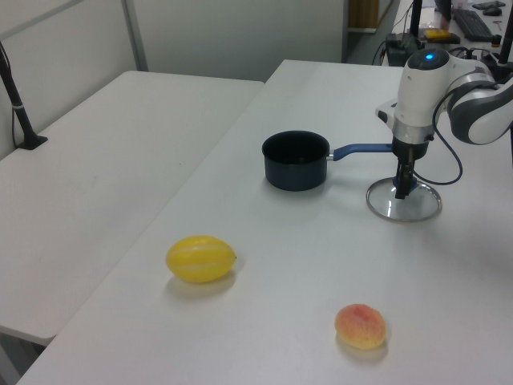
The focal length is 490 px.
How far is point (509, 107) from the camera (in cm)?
83.1
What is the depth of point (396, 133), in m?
1.01
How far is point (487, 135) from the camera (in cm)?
86.0
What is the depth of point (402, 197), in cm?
111.3
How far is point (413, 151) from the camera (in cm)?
102.1
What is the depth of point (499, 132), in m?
0.86
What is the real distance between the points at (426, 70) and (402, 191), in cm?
29.5
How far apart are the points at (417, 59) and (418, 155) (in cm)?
21.7
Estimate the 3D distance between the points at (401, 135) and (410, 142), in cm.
2.2
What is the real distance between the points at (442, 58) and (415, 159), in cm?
23.2
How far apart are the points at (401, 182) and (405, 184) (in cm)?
1.2
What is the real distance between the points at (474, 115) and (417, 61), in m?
0.14
